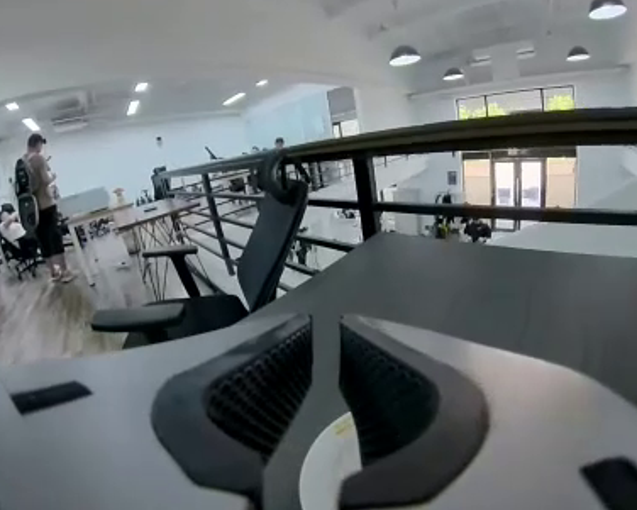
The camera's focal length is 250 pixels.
The distance between the lens and the spot at column 243, row 34 is 282 cm.
The distance between the lens and the spot at column 427, row 251 is 56 cm.
The distance between the lens and the spot at column 471, row 182 is 671 cm.
The distance between the lens and the spot at column 409, row 34 is 414 cm.
The distance between the lens and the spot at column 202, row 170 is 166 cm.
